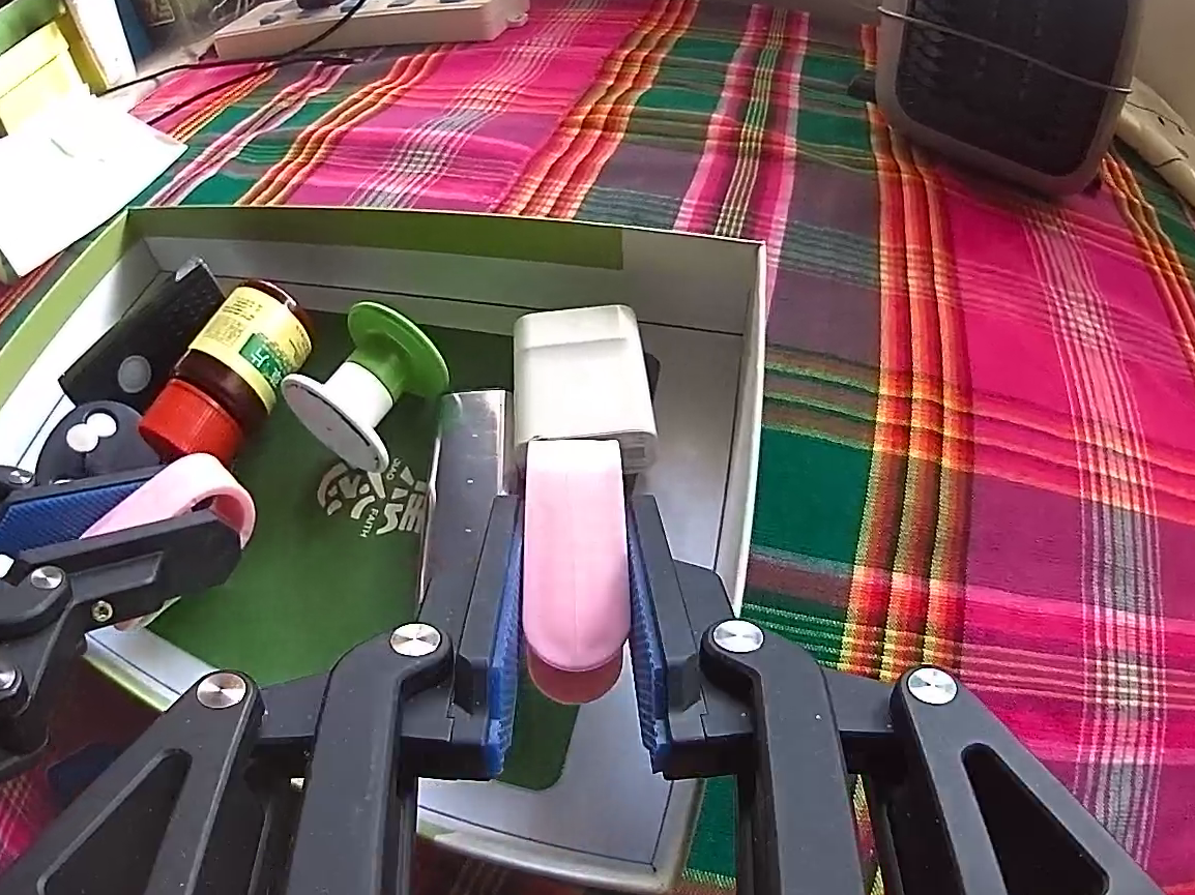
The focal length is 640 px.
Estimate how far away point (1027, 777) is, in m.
0.04
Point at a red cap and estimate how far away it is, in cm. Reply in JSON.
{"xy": [195, 421], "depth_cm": 14.6}
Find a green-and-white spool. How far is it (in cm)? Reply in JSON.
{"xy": [362, 386], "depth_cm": 14.8}
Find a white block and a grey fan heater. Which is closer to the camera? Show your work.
White block: pixel (581, 375), depth ≈ 15.1 cm
Grey fan heater: pixel (1004, 24), depth ≈ 18.6 cm
Comparison: 15.1 < 18.6
Answer: white block
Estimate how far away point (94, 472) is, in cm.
14.7
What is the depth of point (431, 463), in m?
0.15
